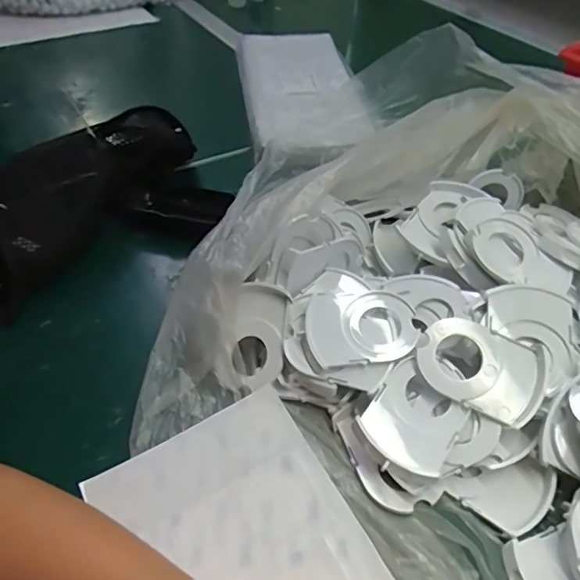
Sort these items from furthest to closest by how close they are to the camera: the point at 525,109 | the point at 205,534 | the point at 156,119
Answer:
the point at 156,119 > the point at 525,109 > the point at 205,534

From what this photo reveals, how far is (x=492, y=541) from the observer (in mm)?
301

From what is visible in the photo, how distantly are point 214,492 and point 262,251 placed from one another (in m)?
0.164

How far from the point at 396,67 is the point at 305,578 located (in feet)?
1.478

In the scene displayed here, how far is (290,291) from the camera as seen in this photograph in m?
0.388

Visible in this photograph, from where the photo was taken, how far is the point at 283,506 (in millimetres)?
314

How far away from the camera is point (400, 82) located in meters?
0.518

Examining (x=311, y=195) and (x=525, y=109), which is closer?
(x=311, y=195)

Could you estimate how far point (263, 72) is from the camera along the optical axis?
68.6 cm

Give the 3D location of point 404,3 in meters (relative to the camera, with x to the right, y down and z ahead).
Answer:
(0.343, -0.858, 1.537)

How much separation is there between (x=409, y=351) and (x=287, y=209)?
137 millimetres

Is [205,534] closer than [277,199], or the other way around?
[205,534]

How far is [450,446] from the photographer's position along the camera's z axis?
31.4 cm

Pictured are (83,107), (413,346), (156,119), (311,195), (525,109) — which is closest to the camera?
(413,346)

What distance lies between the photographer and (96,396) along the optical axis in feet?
1.243

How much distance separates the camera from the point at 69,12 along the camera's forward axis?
0.972 m

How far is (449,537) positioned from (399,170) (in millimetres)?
290

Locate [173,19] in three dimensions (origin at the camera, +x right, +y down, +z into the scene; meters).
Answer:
(-0.203, -0.475, 0.899)

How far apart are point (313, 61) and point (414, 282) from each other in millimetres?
444

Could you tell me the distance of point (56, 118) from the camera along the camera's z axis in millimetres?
720

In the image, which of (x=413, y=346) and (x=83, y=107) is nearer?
(x=413, y=346)

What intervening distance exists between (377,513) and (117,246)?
344mm

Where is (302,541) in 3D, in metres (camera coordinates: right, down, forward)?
(0.007, 0.146, 0.299)
